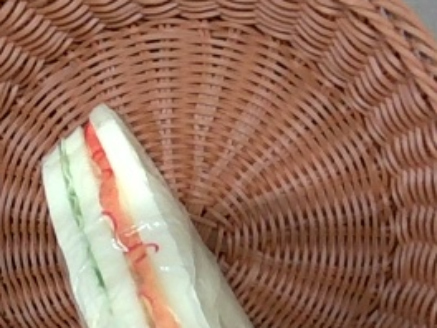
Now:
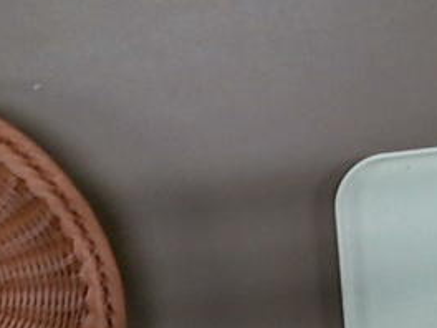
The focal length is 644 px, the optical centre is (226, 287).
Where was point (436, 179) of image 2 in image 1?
out of view
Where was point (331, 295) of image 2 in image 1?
out of view
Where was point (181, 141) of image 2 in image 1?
out of view
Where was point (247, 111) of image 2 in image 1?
out of view
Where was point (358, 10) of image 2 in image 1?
out of view
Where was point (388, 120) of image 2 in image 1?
out of view
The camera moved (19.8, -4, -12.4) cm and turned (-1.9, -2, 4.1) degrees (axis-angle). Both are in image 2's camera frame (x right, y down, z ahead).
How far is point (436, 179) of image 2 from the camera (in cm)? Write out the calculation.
Same point in image 1: out of view, so can't triangulate
Estimated depth: about 43.9 cm
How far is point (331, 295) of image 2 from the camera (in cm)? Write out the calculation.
Same point in image 1: out of view, so can't triangulate
Estimated depth: about 46.9 cm
